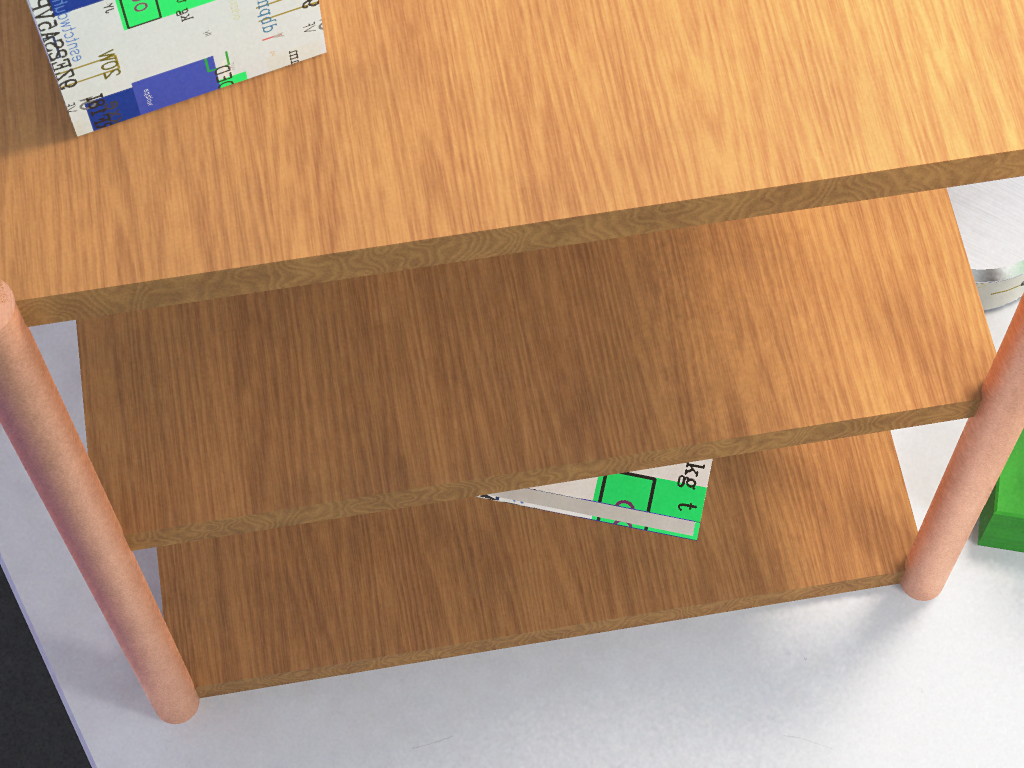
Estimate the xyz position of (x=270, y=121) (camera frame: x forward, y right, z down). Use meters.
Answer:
(0.580, -0.066, -0.072)

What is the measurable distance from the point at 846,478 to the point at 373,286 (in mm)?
250

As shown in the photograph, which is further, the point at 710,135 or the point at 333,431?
the point at 333,431

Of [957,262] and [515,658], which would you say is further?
[515,658]

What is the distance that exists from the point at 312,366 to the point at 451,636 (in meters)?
0.175

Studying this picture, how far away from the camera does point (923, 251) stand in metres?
0.749

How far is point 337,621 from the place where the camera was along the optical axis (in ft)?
2.834

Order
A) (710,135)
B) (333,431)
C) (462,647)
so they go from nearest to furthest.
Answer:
(710,135)
(333,431)
(462,647)

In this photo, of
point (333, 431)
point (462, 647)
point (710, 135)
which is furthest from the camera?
point (462, 647)

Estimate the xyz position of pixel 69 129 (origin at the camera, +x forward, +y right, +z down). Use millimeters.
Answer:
(579, -121, -70)

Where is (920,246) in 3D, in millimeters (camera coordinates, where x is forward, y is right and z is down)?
(750, 145, -49)

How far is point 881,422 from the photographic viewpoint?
28.64 inches

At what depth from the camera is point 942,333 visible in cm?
73.5

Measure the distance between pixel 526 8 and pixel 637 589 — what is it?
33.6cm

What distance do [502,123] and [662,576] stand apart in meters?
0.335

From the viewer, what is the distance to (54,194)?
57.0 centimetres

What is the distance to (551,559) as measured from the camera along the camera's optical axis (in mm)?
875

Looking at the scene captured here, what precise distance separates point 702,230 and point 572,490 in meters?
0.156

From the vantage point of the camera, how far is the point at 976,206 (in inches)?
36.38

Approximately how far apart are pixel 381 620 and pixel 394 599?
0.010 m

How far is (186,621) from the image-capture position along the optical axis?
864 millimetres

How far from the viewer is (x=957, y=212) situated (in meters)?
0.923

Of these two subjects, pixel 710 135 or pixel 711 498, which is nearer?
pixel 710 135
